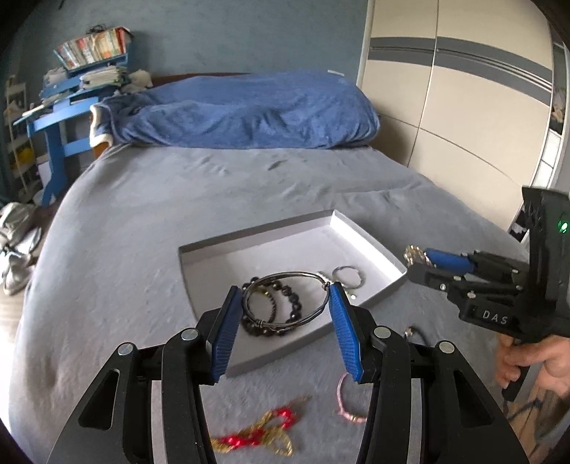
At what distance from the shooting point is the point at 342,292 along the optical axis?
0.351 feet

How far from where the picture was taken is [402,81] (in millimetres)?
1300

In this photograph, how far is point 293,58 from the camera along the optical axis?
1421mm

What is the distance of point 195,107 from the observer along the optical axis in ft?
2.79

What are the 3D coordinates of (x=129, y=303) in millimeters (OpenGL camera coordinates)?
(-211, -96, -243)

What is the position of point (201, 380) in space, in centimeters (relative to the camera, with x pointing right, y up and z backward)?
(-2.9, -5.2, -6.3)

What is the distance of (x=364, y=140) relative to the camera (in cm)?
103.0

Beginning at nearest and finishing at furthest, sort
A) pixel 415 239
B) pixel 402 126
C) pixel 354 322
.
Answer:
pixel 354 322, pixel 415 239, pixel 402 126

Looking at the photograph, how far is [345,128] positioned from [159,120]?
0.83 metres

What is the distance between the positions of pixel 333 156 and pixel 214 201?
590mm

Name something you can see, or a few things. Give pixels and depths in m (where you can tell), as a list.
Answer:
- grey tray [375, 245]: 0.363 m
- grey bedspread [177, 197]: 0.480 m
- wardrobe [452, 101]: 0.963 m
- dark wire bangle [287, 324]
- thin silver bangle [347, 276]
- pink bracelet [347, 407]

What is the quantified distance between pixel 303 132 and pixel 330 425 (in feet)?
3.41

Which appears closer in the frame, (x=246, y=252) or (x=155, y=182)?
(x=246, y=252)

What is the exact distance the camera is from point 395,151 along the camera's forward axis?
1.56 meters

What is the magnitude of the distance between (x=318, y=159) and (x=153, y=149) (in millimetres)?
675

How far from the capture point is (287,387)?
0.19 meters

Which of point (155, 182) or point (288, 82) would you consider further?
point (288, 82)

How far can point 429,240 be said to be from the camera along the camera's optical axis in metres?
0.45
